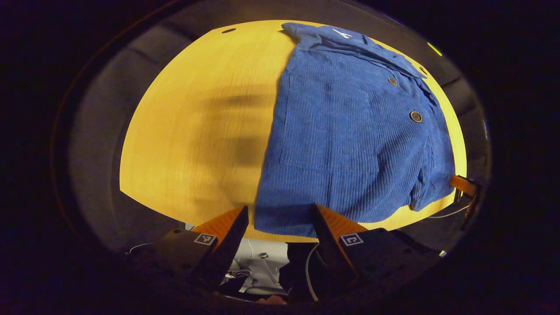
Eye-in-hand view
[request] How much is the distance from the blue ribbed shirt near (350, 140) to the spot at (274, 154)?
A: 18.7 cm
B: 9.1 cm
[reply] B
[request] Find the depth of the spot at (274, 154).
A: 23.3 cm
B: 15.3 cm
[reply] B
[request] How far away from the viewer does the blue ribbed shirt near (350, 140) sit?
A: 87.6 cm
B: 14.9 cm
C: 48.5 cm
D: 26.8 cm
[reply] B
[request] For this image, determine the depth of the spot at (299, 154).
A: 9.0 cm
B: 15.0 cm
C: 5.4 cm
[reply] B
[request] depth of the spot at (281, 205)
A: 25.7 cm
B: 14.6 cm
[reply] B
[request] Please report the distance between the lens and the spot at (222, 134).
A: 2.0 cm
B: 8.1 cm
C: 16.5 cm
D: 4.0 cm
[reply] C
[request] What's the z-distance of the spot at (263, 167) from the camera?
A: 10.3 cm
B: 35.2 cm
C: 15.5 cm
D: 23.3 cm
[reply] C
